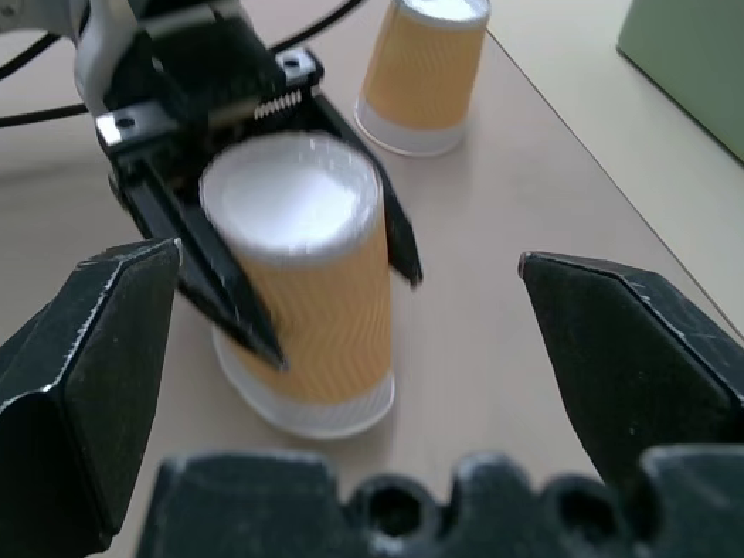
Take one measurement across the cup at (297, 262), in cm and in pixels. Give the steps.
Actual size ~ 11.2 cm
Endpoints: (286, 133), (313, 438)
Size in pixels = sqrt((313 - 286)**2 + (438 - 133)**2) = 306 px
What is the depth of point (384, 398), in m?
0.22
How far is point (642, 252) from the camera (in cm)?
30.4
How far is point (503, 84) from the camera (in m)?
0.40
